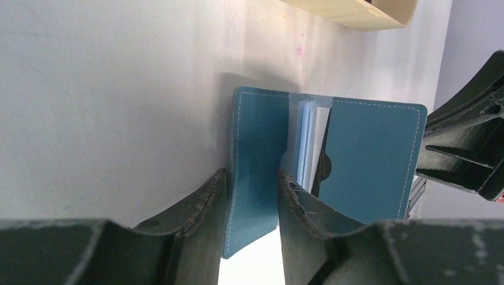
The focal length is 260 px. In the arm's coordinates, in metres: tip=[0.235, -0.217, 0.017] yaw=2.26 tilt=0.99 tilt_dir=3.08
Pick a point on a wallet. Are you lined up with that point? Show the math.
Wallet: pixel (342, 142)
Spot straight below the gripper: (248, 173)
Offset right in the image ≈ 0.050 m
Offset up in the image ≈ 0.016 m
Image right, in the arm's axes = (cos(yaw), sin(yaw)) = (cos(2.26), sin(2.26)) = (-0.636, 0.772)
Image up, in the arm's axes = (-sin(yaw), cos(yaw)) = (-0.772, -0.636)
Move = offset right · image right + offset up · image up = 0.050 · (-0.636, 0.772) + 0.016 · (-0.772, -0.636) = (-0.044, 0.028) m
Target = tip + move = (0.235, -0.217) + (-0.044, 0.028) = (0.191, -0.189) m
Distance to move = √((-0.044)² + 0.028²) = 0.052 m
Lined up (within 0.02 m)? 0.052 ≥ 0.02, so no
